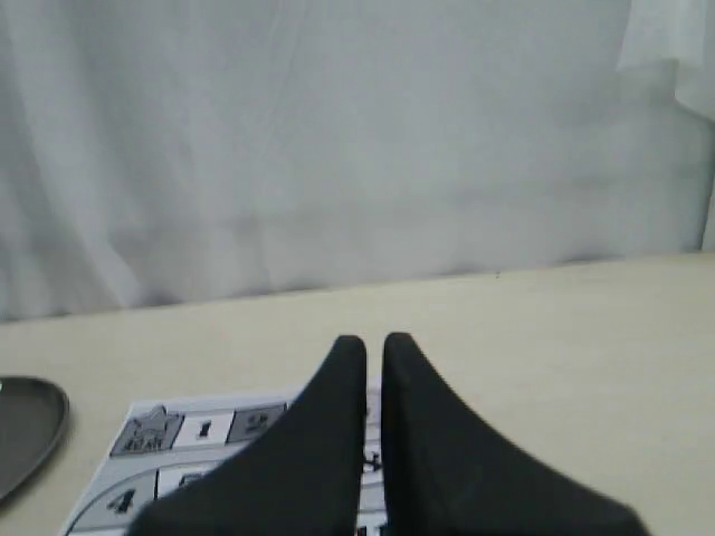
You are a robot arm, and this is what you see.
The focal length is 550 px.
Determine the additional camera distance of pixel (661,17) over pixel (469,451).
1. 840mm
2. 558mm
2
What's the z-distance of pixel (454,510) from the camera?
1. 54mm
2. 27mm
1
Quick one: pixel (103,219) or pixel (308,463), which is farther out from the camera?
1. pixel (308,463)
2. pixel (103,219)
2
